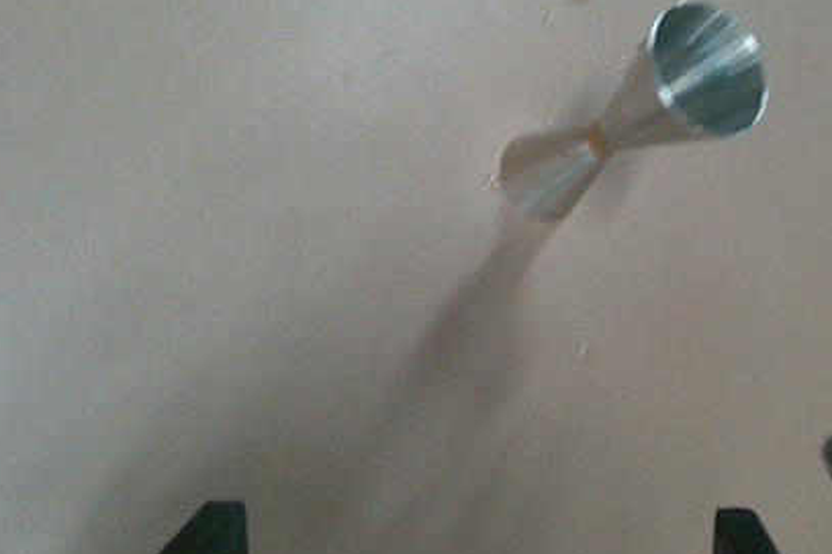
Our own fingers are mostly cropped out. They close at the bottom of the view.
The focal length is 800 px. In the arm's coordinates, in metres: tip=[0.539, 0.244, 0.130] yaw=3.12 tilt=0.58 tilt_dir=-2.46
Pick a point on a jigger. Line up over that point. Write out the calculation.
Jigger: at (694, 80)
Spot straight below the gripper: (331, 516)
Offset right in the picture: about 0.099 m
Offset up in the picture: about 0.147 m
Picture right, in the arm's axes = (cos(yaw), sin(yaw)) = (cos(3.12), sin(3.12)) = (-1.000, 0.022)
Picture up, in the arm's axes = (-sin(yaw), cos(yaw)) = (-0.022, -1.000)
Move = offset right * picture right + offset up * picture up = 0.099 * (-1.000, 0.022) + 0.147 * (-0.022, -1.000) = (-0.102, -0.145) m
Goal = tip + move = (0.539, 0.244) + (-0.102, -0.145) = (0.437, 0.099) m
Distance to move = sqrt((-0.102)^2 + (-0.145)^2) = 0.177 m
Lined up before the move (within 0.02 m)? 0.177 >= 0.02, so no
